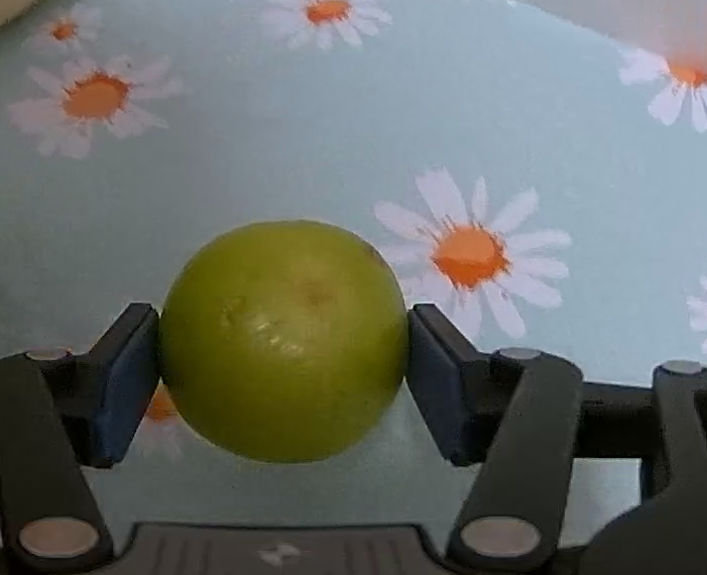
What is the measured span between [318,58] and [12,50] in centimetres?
13.5

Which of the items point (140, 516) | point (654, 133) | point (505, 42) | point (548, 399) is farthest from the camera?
point (505, 42)

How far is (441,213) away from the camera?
242 mm

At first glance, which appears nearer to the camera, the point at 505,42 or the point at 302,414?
the point at 302,414

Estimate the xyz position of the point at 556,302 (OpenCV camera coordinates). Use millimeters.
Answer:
(61, 6, 223)

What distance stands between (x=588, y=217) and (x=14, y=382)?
0.642 feet

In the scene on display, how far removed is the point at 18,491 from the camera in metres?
0.07

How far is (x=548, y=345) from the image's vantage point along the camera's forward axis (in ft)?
0.71

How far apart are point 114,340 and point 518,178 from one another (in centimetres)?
16.7

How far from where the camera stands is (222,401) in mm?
127

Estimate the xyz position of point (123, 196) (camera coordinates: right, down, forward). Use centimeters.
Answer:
(-7.8, -3.0, 24.5)

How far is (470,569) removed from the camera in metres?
0.06

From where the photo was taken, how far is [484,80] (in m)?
0.27

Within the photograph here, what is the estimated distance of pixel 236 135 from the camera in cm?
26.1

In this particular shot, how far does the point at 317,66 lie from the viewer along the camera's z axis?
28.0cm

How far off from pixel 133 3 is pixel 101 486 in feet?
0.71

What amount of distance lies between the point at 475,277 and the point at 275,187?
0.239ft

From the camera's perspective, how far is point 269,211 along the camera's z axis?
0.24 metres

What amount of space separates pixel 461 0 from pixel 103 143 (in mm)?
159

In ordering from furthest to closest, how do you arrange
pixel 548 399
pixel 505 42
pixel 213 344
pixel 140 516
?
pixel 505 42 → pixel 140 516 → pixel 213 344 → pixel 548 399

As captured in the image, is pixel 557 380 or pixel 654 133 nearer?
pixel 557 380

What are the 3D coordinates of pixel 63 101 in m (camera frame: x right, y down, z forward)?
(-0.113, -0.071, 0.272)

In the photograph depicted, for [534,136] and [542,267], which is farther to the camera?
[534,136]
